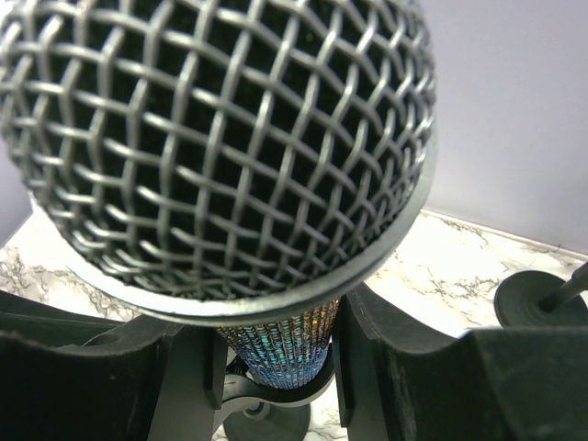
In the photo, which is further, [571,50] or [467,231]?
[467,231]

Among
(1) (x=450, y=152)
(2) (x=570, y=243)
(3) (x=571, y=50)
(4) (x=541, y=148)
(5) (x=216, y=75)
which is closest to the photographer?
(5) (x=216, y=75)

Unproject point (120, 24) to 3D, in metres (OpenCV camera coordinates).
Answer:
(-0.022, -0.025, 0.045)

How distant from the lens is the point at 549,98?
35.8 cm

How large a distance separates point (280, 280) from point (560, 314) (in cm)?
53.1

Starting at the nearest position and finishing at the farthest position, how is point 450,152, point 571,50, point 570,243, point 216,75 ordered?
point 216,75, point 571,50, point 450,152, point 570,243

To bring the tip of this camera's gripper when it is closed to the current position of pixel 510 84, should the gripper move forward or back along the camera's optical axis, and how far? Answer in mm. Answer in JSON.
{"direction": "forward", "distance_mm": 213}

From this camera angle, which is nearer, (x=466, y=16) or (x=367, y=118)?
(x=367, y=118)

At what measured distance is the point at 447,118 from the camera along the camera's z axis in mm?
428

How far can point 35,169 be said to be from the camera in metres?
0.052

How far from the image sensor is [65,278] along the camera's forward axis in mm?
593

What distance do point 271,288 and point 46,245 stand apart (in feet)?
2.368

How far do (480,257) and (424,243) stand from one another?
0.081 m

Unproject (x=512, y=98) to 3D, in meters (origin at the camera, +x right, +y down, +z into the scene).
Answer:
(0.227, -0.130, 0.375)

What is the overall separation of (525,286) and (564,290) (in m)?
0.072

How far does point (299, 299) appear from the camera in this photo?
2.54 inches

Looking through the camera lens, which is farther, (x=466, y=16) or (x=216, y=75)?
(x=466, y=16)

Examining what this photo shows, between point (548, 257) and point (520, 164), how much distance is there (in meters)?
0.165

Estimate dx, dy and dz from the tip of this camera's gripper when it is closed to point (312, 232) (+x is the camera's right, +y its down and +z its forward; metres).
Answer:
(0.009, -0.018, -0.091)

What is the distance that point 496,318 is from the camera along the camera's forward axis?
478mm

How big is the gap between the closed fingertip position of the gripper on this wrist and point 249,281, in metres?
0.089

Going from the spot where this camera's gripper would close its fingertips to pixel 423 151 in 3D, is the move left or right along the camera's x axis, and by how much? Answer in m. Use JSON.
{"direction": "right", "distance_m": 0.029}

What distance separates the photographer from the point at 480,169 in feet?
1.548

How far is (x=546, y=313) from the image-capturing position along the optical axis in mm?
458

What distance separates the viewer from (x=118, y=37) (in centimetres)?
4.5

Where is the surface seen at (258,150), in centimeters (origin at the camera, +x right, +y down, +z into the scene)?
(-0.5, -1.0, 5.1)

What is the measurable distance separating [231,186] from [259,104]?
0.040ft
